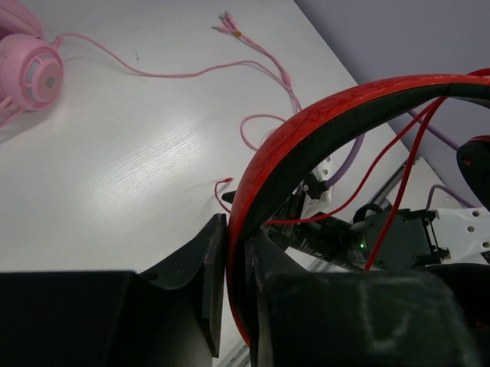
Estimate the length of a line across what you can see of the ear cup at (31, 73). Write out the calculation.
True size: about 9.8 cm
Edges: (31, 36), (31, 110)
Size in the image = 110 - 36 = 74 px
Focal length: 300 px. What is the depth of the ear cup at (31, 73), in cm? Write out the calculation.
Distance = focal length * true size / size in the image = 300 * 9.8 / 74 = 39.7 cm
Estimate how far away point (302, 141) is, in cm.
10.8
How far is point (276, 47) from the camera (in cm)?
68.8
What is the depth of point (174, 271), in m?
0.080
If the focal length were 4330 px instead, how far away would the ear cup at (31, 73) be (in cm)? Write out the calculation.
Distance = focal length * true size / size in the image = 4330 * 9.8 / 74 = 573.4 cm
